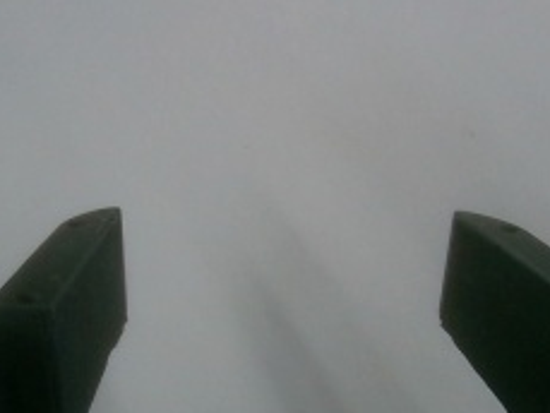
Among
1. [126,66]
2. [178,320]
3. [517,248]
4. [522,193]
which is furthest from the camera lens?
[126,66]

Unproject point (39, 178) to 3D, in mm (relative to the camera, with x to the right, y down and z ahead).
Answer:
(-92, -11, 196)

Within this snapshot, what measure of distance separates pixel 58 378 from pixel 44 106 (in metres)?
0.172

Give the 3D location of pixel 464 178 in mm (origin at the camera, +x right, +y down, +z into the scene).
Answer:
(69, -10, 197)

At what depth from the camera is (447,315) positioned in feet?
0.346

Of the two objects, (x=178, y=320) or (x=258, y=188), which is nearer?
(x=178, y=320)

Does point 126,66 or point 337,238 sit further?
point 126,66

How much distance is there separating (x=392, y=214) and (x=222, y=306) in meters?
0.069

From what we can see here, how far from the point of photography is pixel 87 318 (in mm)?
79

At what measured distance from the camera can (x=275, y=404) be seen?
162mm

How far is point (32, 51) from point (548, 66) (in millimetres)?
219

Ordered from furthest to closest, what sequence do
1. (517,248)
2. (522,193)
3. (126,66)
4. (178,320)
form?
(126,66) → (522,193) → (178,320) → (517,248)

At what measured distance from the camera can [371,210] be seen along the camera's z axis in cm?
19.2

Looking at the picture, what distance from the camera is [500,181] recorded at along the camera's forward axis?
0.197m

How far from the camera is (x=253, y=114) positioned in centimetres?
21.0

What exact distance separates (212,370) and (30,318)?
0.358ft

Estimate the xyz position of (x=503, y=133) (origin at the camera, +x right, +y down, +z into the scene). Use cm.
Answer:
(8.7, -2.8, 20.6)

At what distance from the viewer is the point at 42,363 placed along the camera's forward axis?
6.6 centimetres

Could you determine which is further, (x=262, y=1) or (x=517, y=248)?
(x=262, y=1)

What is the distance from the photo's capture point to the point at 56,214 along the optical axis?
0.623ft

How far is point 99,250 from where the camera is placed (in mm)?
85

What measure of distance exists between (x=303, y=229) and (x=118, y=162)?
0.251 feet
